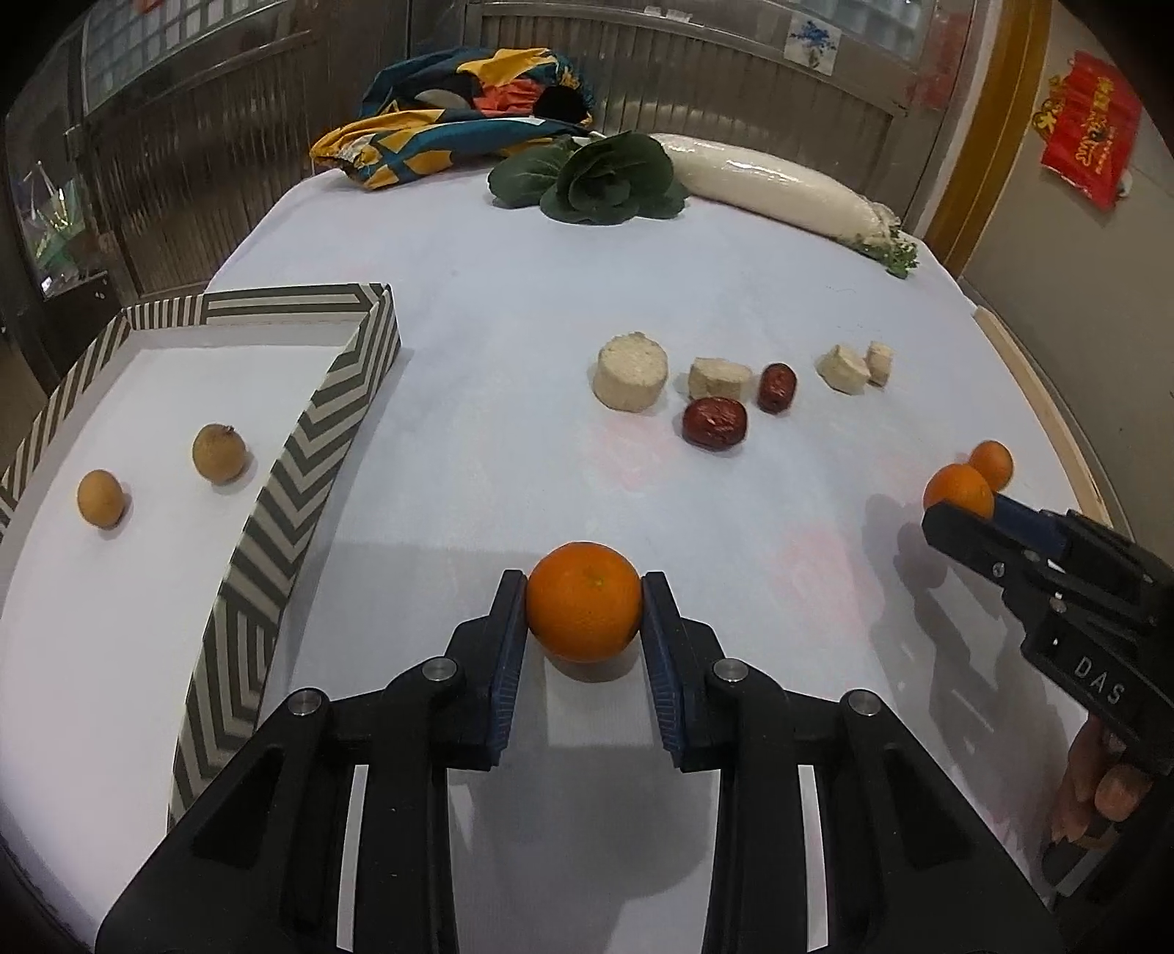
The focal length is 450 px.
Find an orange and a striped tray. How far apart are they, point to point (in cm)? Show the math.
Orange: pixel (584, 610), depth ≈ 10.4 cm
Striped tray: pixel (324, 411), depth ≈ 13.8 cm
Offset across the image ≈ 10.5 cm
Depth offset = 13.8 − 10.4 = 3.4 cm
Total distance = √(offset across the image² + depth offset²) = √(10.5² + 3.4²) = 11.0 cm
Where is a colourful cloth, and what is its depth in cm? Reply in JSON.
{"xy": [448, 132], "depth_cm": 32.7}
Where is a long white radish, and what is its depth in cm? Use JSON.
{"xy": [777, 190], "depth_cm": 35.4}
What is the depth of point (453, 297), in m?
0.23
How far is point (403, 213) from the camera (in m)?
0.31
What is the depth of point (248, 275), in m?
0.25
